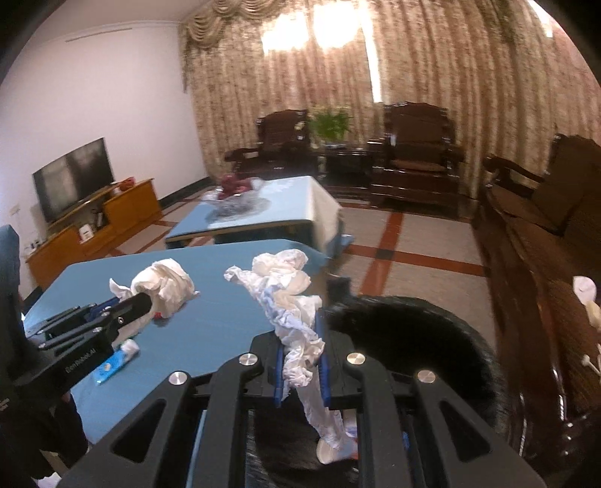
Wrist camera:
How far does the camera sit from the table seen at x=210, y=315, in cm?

40.6

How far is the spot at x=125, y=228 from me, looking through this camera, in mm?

2335

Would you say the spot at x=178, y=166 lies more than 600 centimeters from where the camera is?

no

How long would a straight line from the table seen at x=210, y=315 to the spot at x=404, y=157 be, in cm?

228.0

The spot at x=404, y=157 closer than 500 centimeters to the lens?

yes

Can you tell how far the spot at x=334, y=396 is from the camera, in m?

0.065

